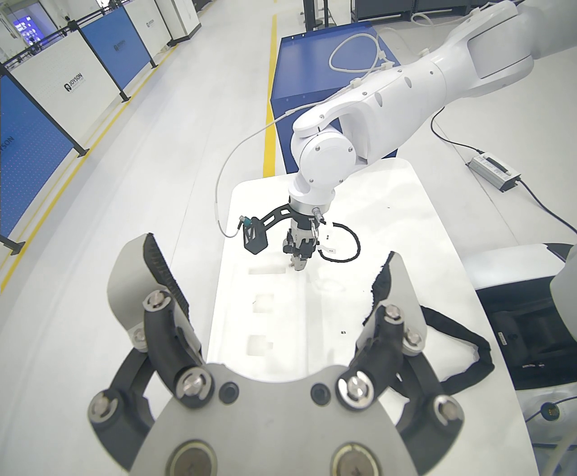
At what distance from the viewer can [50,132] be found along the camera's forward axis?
2315 millimetres

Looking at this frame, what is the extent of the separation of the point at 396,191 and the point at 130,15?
572.4 cm

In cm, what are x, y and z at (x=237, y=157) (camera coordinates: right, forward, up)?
(-34.2, 190.6, 74.9)

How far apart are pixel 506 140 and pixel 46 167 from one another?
4.355 meters

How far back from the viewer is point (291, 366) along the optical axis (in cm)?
40.7

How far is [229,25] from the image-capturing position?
4.707 metres

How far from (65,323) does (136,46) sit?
4.918 metres

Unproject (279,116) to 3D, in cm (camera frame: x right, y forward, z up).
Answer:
(0.9, 67.6, 39.8)

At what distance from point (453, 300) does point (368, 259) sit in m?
0.191

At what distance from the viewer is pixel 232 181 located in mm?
1741

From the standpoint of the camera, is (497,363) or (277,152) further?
(277,152)

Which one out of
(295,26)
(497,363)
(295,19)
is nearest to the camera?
(497,363)

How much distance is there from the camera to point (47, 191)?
2332mm

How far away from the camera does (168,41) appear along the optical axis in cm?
463.3

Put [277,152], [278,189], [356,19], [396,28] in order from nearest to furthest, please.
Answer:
[278,189] < [277,152] < [396,28] < [356,19]

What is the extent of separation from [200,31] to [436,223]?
7239 millimetres

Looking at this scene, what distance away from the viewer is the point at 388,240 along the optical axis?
551 mm

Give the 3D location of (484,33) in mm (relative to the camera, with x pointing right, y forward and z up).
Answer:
(257, 227, 258)

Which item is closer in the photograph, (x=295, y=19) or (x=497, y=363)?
(x=497, y=363)

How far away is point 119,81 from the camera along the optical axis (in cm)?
335.4

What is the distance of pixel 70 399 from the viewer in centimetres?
107.6

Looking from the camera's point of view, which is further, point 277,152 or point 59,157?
point 59,157

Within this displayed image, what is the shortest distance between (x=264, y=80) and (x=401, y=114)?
301.6 centimetres
